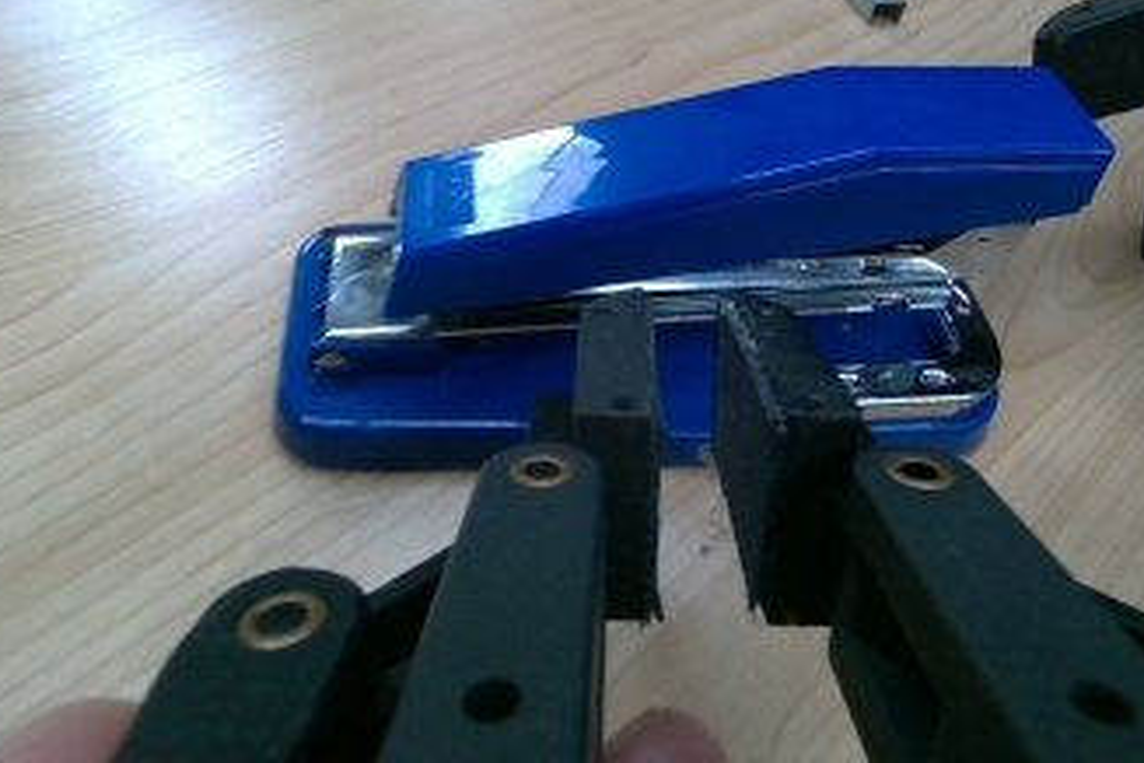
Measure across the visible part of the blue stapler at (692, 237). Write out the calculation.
Physical size ≈ 5.7 cm
Opposite edges: (687, 98), (700, 444)
Apparent size = √((700 - 687)² + (444 - 98)²) = 346 px
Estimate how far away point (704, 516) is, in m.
0.132
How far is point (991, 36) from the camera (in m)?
0.260
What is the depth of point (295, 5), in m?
0.214
